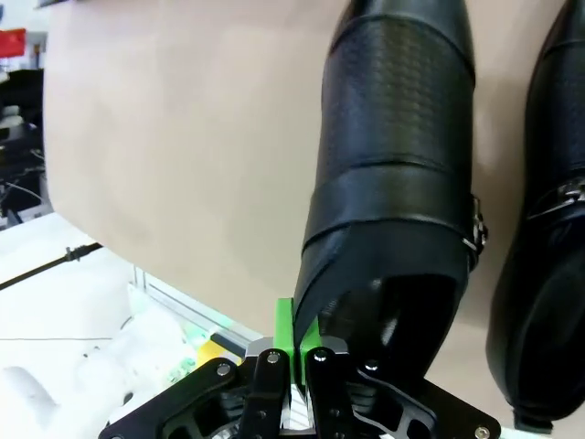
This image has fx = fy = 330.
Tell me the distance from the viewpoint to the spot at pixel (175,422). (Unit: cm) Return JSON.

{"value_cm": 7.7}

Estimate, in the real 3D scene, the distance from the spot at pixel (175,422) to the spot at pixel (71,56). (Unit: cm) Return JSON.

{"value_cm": 48.7}

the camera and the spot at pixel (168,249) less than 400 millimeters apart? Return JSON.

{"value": true}

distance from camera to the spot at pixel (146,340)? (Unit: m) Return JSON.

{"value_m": 0.550}

